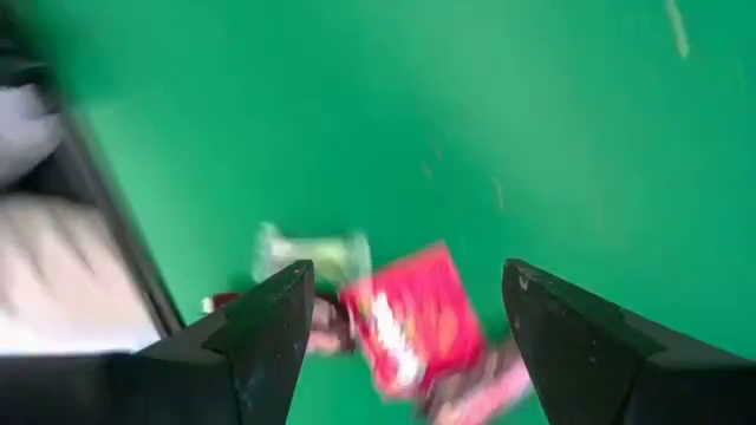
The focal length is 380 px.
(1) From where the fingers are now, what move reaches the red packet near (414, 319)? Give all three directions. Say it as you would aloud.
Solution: right by thirteen millimetres, then down by ninety-three millimetres, then forward by one hundred five millimetres
